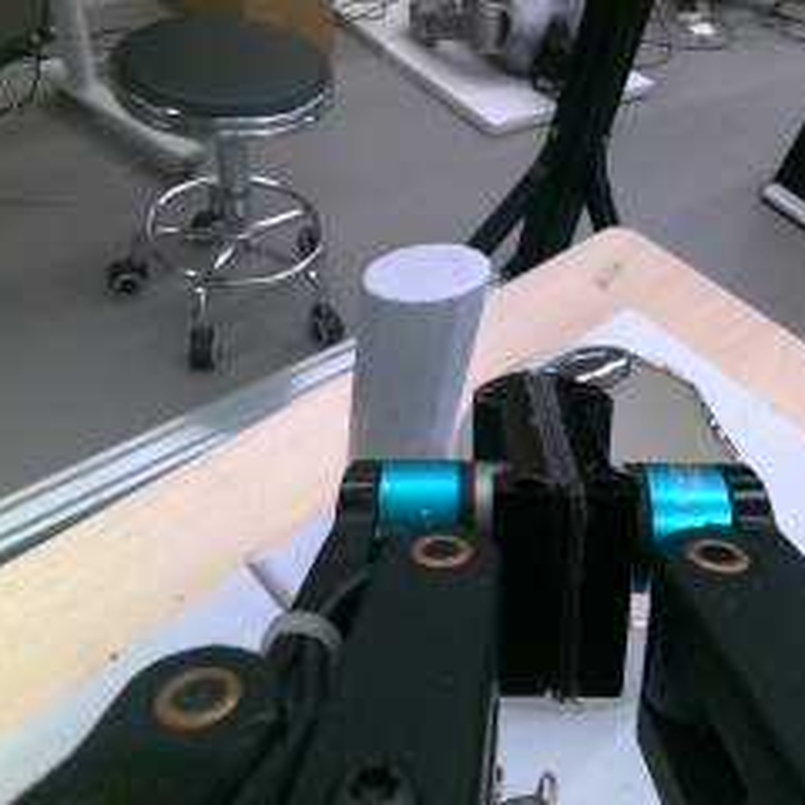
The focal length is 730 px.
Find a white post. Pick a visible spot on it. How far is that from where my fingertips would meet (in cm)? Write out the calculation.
Where the fingertips would meet: pixel (528, 450), depth ≈ 11.4 cm
White post: pixel (420, 360), depth ≈ 11.7 cm
Ahead = object depth - fingertip depth = 11.7 - 11.4 = 0.3 cm
Right of the fingertips ≈ -1.7 cm
Down from the fingertips ≈ -1.4 cm
Distance = sqrt(ahead^2 + right^2 + down^2) = sqrt(0.3^2 + (-1.7)^2 + (-1.4)^2) = 2.2 cm
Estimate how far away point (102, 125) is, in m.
1.64
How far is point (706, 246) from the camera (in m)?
1.75
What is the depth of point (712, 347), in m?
0.56
